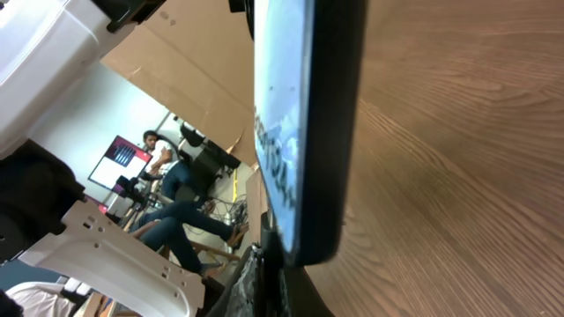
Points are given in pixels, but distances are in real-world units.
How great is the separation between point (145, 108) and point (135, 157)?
1.102 m

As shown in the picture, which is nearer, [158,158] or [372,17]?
[372,17]

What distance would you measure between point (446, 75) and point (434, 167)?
196 millimetres

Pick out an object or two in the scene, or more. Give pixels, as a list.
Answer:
- phone [303, 123]

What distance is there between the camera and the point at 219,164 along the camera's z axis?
3.662 metres

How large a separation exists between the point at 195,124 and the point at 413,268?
688 millimetres

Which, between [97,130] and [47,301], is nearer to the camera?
[47,301]

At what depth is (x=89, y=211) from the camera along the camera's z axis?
36.5 centimetres

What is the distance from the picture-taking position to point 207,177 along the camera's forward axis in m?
3.606

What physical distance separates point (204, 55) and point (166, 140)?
10.504 feet

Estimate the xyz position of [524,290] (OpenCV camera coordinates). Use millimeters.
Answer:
(224, 122, 260)

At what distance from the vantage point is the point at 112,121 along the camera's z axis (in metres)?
3.592

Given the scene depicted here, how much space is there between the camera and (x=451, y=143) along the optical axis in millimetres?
412

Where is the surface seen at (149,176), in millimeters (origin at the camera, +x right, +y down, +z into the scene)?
(-1276, 188, 2794)

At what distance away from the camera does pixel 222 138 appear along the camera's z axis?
0.882 metres

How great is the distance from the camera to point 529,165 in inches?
12.46

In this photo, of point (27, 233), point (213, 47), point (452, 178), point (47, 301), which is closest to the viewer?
point (27, 233)

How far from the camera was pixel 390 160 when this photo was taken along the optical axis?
0.487m
